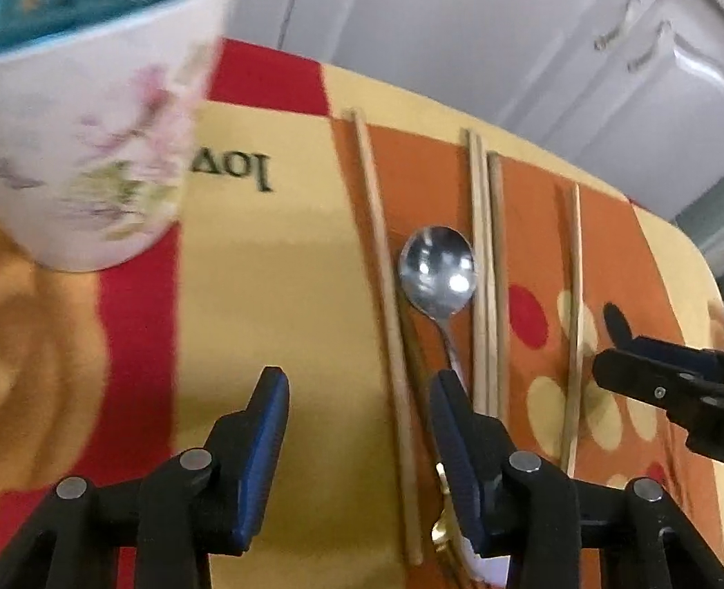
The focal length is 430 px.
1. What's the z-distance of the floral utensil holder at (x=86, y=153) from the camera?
9.1 cm.
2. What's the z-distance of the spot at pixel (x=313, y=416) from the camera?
15.5 cm.
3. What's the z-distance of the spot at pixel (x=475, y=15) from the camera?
45.1 cm.
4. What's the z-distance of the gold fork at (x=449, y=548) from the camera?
14.5 cm.
